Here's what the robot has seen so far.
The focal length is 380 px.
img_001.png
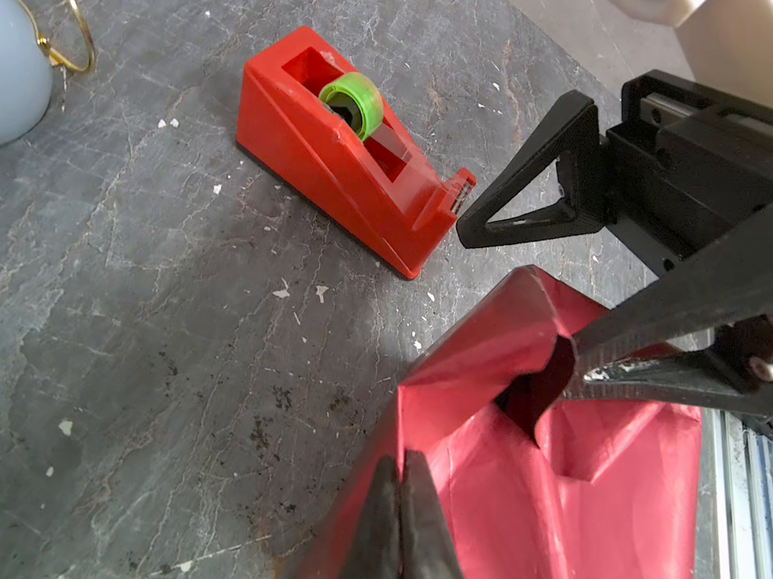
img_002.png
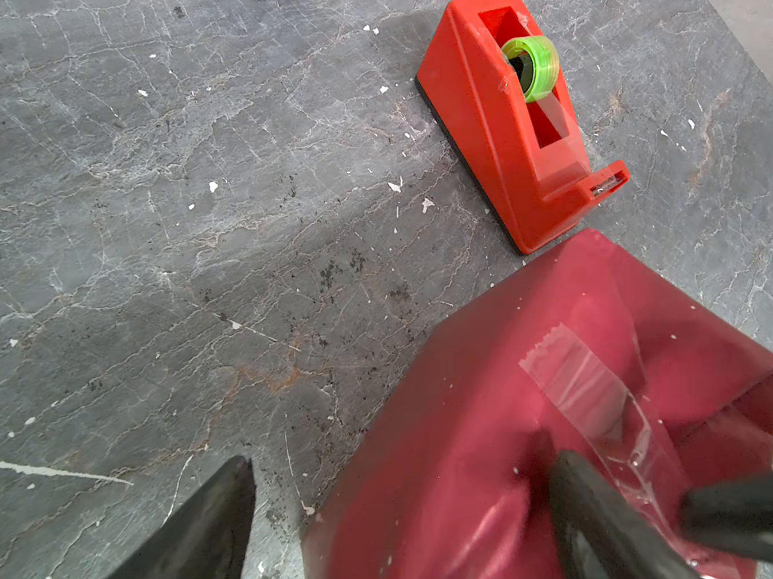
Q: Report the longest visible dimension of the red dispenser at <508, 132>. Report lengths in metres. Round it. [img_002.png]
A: The actual length of the red dispenser at <508, 132> is close to 0.15m.
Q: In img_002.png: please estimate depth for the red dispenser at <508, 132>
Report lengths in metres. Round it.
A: The z-distance from the camera to the red dispenser at <508, 132> is 0.24m.
